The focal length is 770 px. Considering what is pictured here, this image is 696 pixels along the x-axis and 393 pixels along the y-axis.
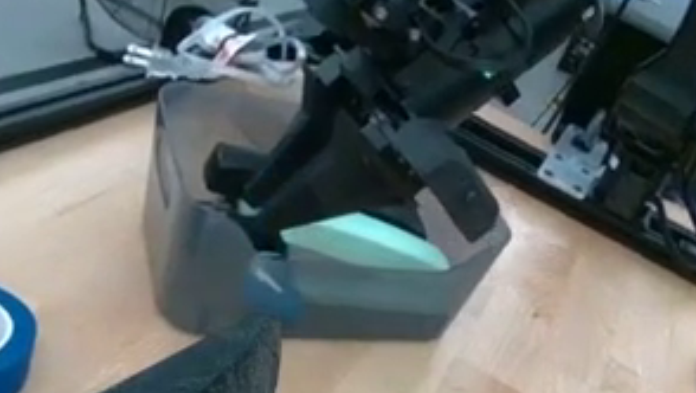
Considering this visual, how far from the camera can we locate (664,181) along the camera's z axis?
0.683 metres

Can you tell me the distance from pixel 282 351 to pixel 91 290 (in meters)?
0.104

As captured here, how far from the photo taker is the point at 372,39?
0.350m

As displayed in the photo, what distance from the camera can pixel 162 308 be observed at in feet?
1.373

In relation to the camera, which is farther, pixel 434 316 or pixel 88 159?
pixel 88 159

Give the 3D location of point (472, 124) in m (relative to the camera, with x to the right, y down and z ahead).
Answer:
(0.128, -0.073, 0.771)

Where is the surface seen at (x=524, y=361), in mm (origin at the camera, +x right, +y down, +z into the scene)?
(116, 107, 487)

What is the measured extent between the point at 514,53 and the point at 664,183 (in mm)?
392

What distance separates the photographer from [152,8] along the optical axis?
2665mm

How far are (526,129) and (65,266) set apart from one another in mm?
521

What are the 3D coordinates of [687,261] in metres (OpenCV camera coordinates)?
(0.312, 0.060, 0.666)

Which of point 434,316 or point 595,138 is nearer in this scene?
point 434,316

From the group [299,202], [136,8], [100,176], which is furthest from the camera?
[136,8]

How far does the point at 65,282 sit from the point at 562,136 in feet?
1.747

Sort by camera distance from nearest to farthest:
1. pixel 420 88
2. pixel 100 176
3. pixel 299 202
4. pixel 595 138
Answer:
pixel 420 88 → pixel 299 202 → pixel 100 176 → pixel 595 138

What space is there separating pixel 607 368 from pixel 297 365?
0.225 metres

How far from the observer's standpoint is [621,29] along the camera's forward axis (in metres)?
0.903

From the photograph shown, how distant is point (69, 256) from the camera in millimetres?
435

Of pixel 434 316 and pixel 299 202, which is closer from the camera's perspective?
pixel 299 202

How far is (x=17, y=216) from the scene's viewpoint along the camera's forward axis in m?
0.450

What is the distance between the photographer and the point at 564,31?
0.369 meters

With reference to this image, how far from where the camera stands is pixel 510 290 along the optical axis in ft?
1.824

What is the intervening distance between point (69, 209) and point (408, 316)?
0.674 ft
